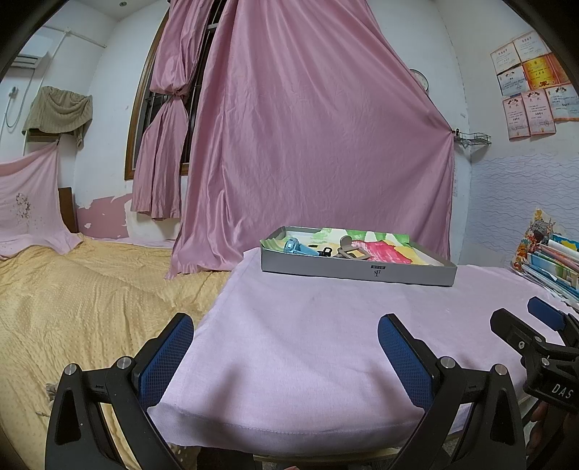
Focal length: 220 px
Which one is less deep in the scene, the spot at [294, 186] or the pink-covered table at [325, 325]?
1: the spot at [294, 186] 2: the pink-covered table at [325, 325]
2
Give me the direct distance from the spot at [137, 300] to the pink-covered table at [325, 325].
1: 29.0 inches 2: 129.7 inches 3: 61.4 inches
1
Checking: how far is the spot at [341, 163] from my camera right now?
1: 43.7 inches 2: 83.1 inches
1
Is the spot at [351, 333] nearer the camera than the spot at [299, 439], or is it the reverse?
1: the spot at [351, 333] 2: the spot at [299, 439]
2
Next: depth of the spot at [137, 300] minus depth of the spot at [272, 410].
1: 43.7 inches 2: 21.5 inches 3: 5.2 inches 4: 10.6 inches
2
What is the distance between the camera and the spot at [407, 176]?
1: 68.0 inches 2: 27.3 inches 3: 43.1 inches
3
